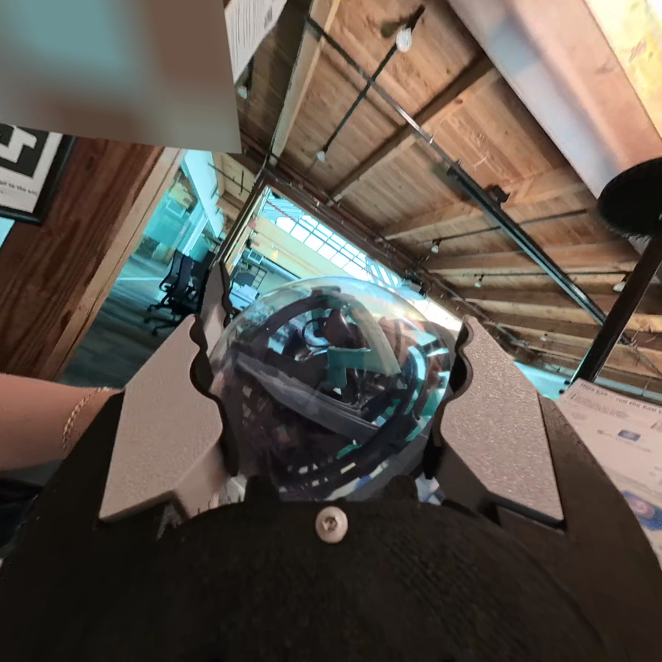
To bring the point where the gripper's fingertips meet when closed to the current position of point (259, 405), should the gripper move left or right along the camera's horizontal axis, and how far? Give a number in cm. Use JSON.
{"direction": "left", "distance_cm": 3.7}

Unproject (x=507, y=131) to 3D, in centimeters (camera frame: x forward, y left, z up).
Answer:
(259.5, -164.8, 186.7)

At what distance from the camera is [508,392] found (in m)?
0.082

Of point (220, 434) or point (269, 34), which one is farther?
point (269, 34)

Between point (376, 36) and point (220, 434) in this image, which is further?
point (376, 36)

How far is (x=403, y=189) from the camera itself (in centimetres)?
424.4

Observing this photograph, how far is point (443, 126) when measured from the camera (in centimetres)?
288.9

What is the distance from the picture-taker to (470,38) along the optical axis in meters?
2.100

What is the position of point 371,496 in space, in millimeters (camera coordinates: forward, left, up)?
(135, -20, -81)

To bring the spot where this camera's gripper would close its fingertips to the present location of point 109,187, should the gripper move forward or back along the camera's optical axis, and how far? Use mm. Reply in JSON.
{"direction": "forward", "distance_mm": 518}

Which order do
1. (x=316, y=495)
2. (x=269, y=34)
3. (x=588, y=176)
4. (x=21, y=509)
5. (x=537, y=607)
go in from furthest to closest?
(x=269, y=34) > (x=588, y=176) > (x=21, y=509) > (x=316, y=495) > (x=537, y=607)

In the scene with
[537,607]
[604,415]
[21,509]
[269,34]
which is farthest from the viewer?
[269,34]

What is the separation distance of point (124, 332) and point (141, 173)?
2788 mm

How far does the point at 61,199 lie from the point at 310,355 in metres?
0.850

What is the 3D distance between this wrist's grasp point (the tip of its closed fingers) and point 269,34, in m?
4.249

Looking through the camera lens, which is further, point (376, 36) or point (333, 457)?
point (376, 36)

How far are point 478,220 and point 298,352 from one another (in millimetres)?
4695

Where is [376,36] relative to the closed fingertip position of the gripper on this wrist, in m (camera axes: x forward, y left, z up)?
(2.276, -0.400, 2.559)

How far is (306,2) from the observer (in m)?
2.460

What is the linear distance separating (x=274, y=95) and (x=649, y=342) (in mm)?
6619

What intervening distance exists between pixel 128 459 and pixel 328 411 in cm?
9.0

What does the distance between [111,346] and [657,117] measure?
403.7 cm

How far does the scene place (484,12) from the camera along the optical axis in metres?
1.107

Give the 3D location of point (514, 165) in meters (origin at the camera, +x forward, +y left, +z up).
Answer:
(2.899, -1.913, 1.725)

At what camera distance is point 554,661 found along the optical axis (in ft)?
0.120

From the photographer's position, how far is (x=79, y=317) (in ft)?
2.408

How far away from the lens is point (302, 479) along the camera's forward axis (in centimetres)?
13.3
